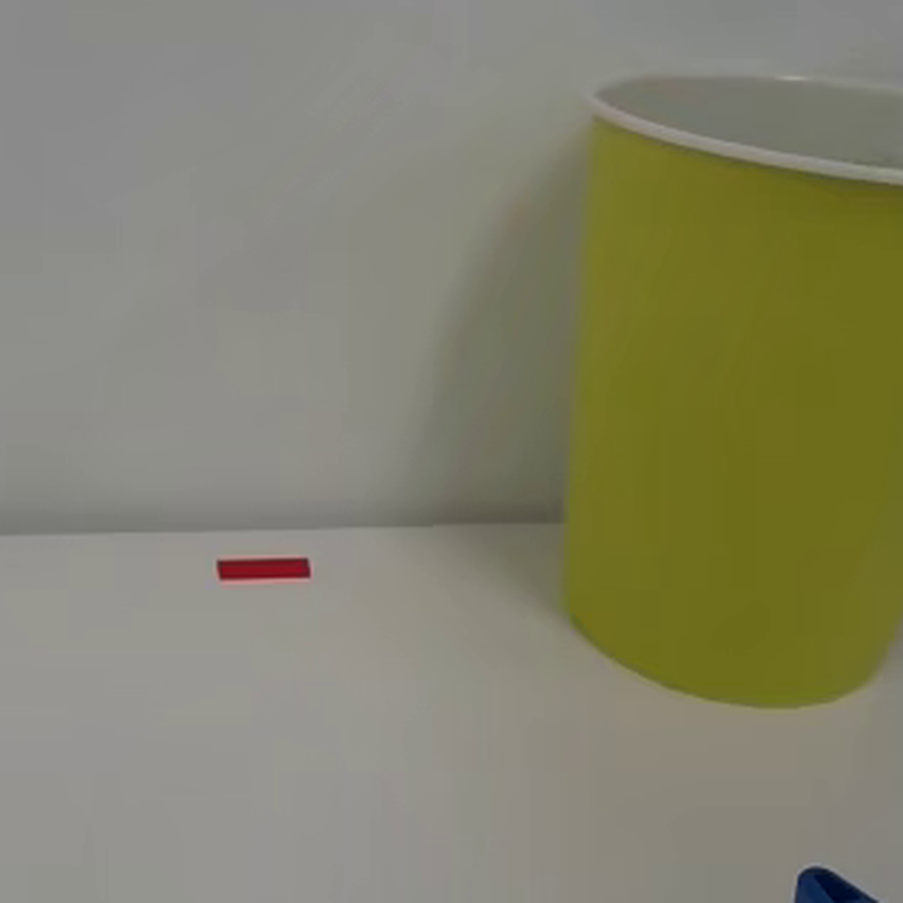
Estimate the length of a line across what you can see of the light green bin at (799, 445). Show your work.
Actual span ≈ 28.6 cm
Edge pixels: (798, 705), (838, 83)
Span in pixels = √((838 − 798)² + (705 − 83)²) = 623 px
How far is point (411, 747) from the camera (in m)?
0.456
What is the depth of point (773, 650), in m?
0.476
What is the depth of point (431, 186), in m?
0.526
